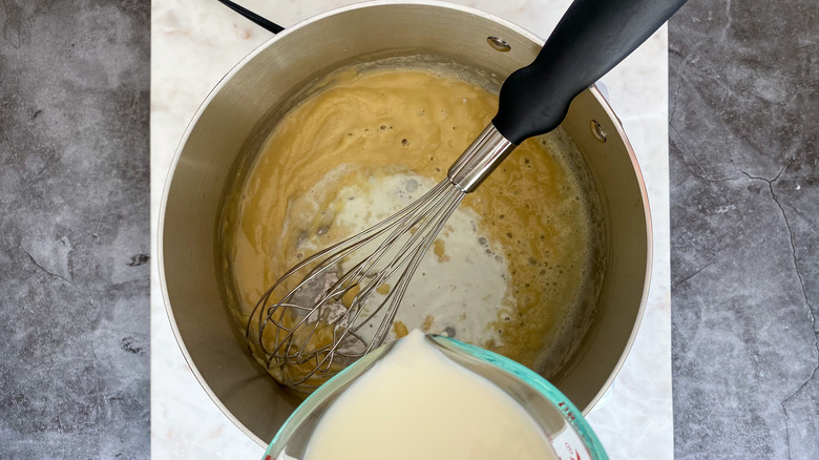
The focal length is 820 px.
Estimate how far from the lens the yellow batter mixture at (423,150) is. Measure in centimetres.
It's 44.6 centimetres away.

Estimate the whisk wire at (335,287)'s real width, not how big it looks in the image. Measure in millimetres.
59 millimetres wide.

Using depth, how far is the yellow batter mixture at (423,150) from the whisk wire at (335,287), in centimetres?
The distance is about 9.1 centimetres.

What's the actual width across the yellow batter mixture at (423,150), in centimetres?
Probably around 19.1 centimetres.

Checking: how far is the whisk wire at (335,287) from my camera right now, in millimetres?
I'd say 413 millimetres.

